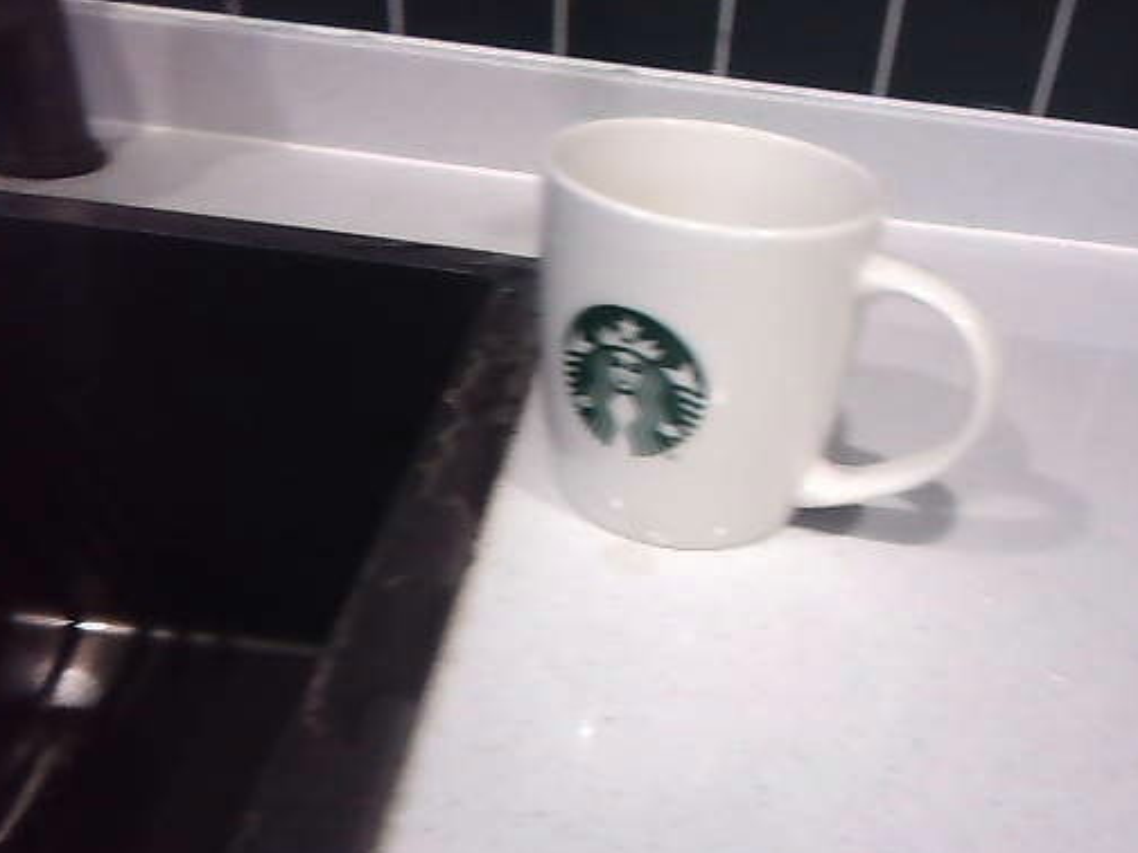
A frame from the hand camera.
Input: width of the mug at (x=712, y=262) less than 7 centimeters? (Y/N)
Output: N
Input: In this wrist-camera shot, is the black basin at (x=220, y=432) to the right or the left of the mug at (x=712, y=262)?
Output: Left
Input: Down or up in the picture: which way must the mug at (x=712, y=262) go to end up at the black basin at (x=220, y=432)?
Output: Down
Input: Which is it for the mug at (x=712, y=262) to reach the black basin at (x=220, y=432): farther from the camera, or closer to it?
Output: Farther
